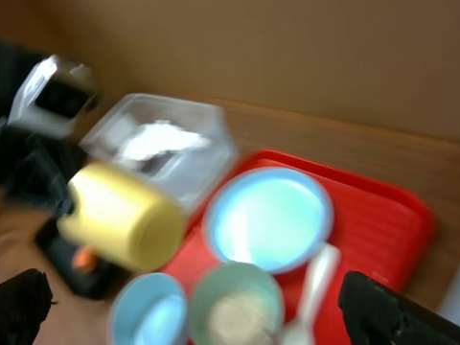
Prompt: Lateral offset direction of the white plastic spoon relative to the TCP: left or right? Reply in plain English.
Response: Right, that's it.

Prompt: In the direction the gripper is pointing, how far off is the red tray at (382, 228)? In cm, please. Reply in plain English.
Response: It's 26.1 centimeters.

Prompt: Right or left: which way to slide the gripper toward the red tray? Reply in plain English.
Response: It's right for the red tray.

Prompt: Looking at this photo, what's the depth of the white plastic spoon? In cm, please. Reply in plain English.
Response: Maybe 39.9 centimeters.

